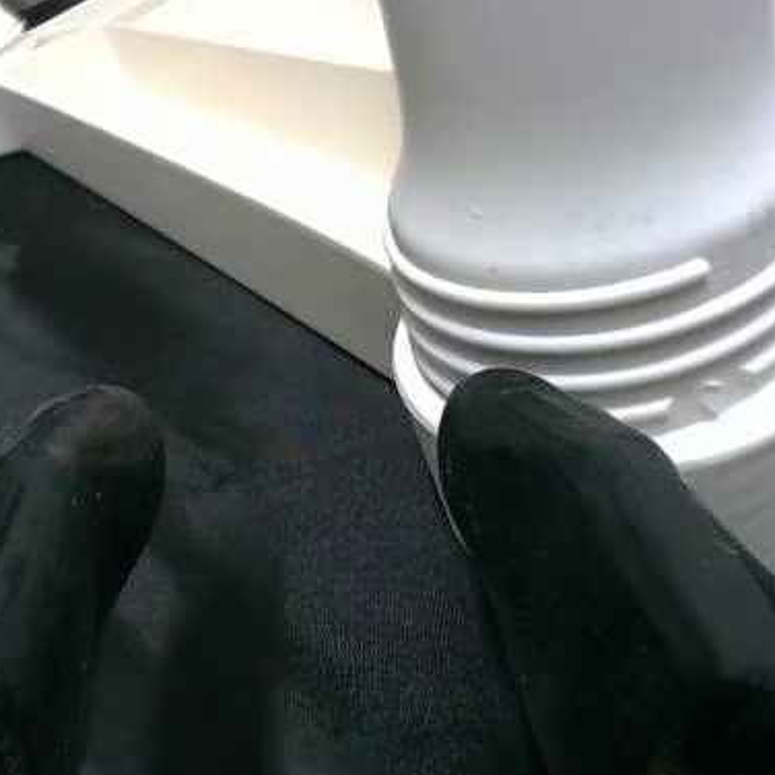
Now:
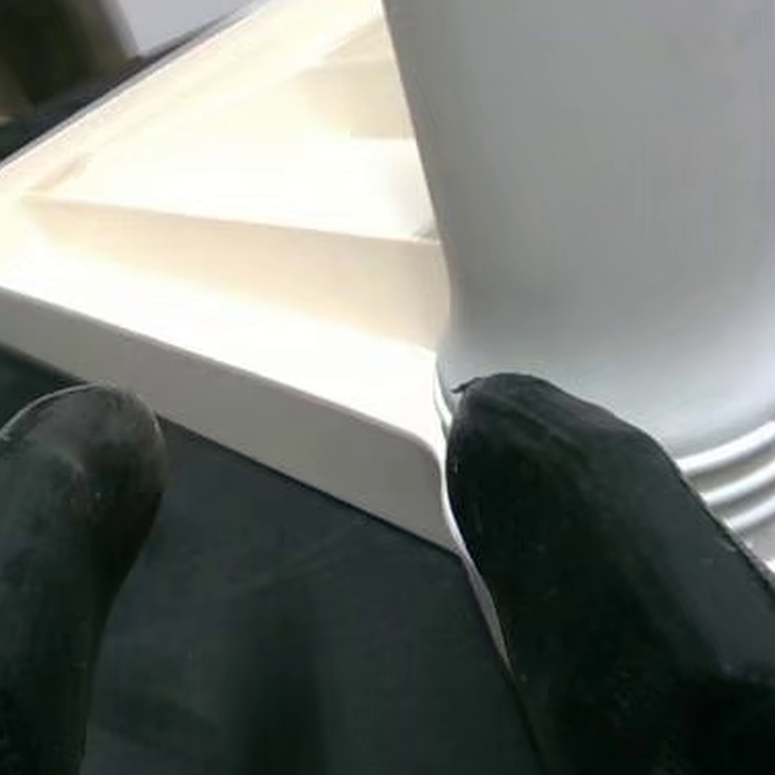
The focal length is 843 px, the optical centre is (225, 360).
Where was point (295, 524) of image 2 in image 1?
hidden
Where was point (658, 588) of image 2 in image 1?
on the gripper
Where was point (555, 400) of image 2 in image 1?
on the gripper
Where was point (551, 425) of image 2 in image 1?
on the gripper
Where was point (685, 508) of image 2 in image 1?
on the gripper
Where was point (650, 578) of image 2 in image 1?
on the gripper
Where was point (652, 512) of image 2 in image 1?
on the gripper
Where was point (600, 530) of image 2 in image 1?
on the gripper
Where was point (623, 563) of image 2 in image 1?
on the gripper
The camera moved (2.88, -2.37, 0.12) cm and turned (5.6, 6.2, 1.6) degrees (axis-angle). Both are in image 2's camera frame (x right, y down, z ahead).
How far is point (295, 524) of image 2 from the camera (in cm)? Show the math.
In image 1: hidden, so can't triangulate
Depth by eye ≈ 19.8 cm
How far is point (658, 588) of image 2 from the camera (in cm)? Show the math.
In image 1: it moves with the camera, so can't triangulate
Depth by eye ≈ 6.2 cm
